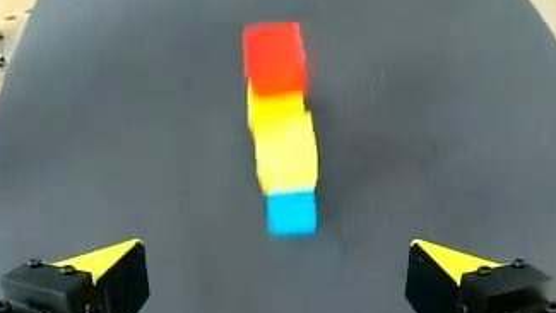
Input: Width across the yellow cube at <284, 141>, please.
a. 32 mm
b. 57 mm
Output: a
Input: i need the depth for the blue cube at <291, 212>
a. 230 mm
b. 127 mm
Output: a
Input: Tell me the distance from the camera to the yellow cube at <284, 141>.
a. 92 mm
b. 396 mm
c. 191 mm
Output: c
